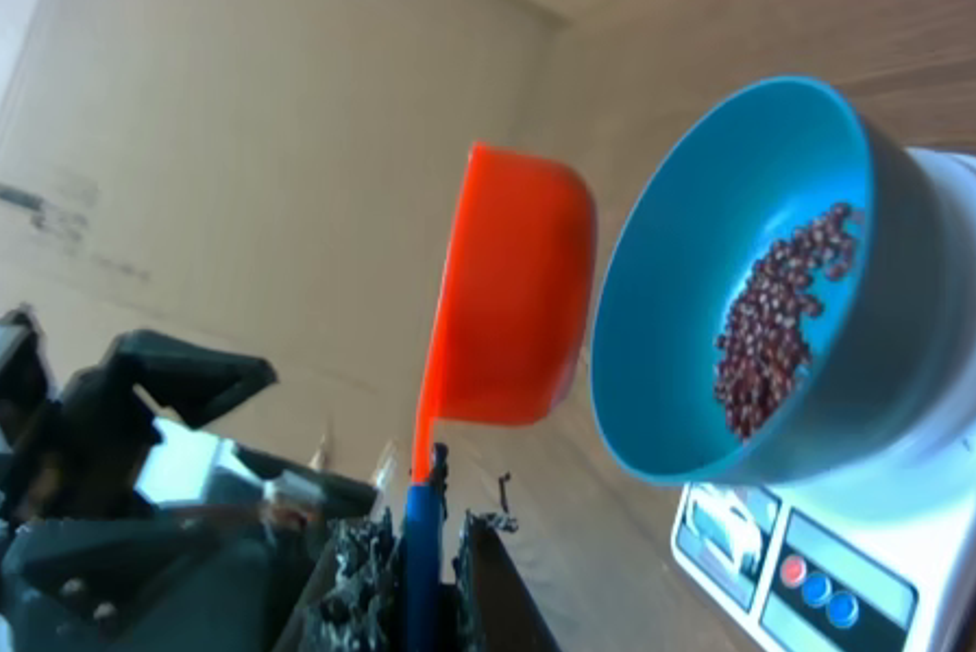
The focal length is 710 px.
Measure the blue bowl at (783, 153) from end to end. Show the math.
Physical size ≈ 15.4 cm
Edges: (773, 79), (773, 480)
Apparent size = 480 − 79 = 401 px
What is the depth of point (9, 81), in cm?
93.5
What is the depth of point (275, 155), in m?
1.009
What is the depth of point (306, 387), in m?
1.094
